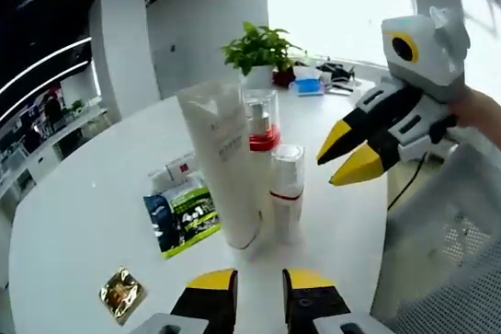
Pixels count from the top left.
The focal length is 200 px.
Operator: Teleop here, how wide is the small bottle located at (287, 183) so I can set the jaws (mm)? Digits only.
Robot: 29
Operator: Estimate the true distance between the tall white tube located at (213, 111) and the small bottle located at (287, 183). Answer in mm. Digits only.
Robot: 88
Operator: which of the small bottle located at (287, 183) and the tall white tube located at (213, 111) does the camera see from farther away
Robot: small bottle
